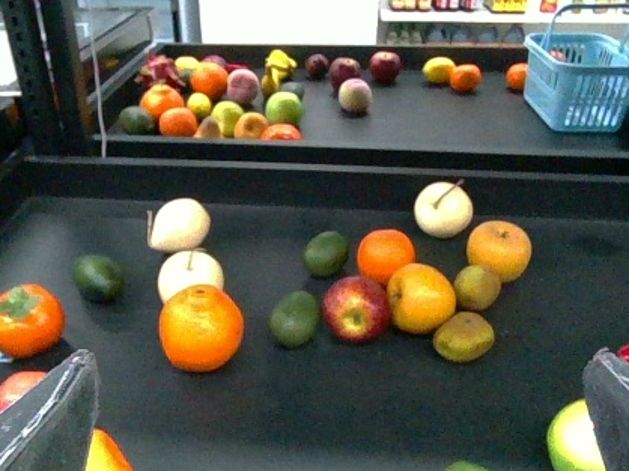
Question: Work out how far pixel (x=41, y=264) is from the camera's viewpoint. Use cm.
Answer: 87.3 cm

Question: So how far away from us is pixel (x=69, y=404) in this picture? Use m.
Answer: 0.087 m

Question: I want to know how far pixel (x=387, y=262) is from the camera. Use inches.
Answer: 32.3 in

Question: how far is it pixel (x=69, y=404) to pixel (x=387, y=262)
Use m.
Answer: 0.746 m

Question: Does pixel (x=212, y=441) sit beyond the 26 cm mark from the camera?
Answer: yes

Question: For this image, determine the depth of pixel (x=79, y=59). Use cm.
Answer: 98.9 cm

